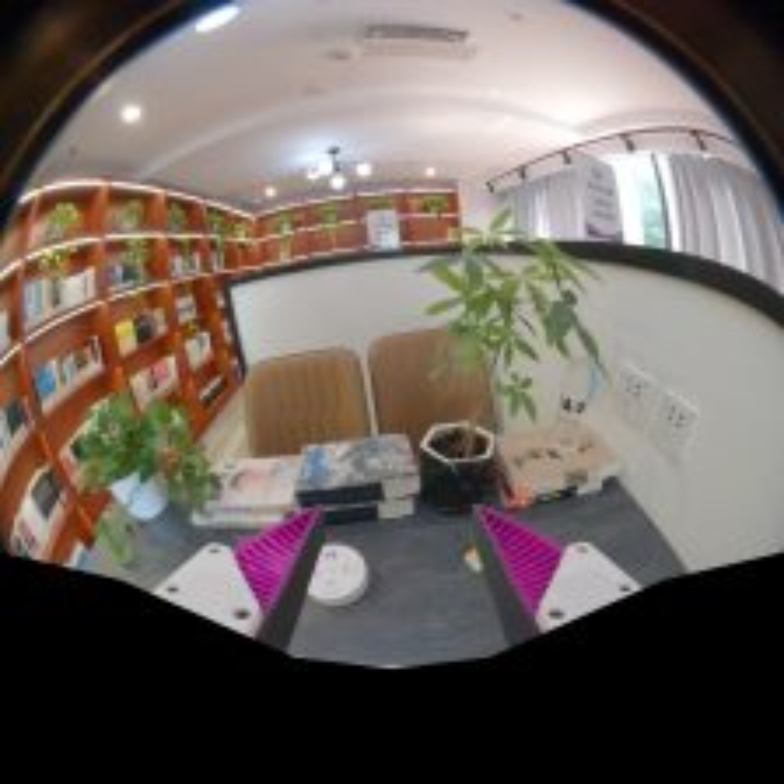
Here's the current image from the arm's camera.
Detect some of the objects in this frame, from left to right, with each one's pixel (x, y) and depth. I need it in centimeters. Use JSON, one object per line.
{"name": "potted green plant", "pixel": [176, 222], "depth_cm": 191.2}
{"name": "brown leather chair", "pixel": [313, 397], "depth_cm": 97.6}
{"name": "potted green plant", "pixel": [330, 218], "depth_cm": 407.3}
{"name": "white round device", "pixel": [337, 575], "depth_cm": 36.5}
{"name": "book", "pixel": [383, 467], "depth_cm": 50.0}
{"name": "white sign", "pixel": [383, 225], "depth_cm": 135.7}
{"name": "brown leather chair", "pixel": [411, 400], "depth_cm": 105.6}
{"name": "clear plastic bottle", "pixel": [575, 397], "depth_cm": 46.0}
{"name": "white sign", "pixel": [603, 218], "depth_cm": 44.1}
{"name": "white wall socket", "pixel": [635, 393], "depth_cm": 40.8}

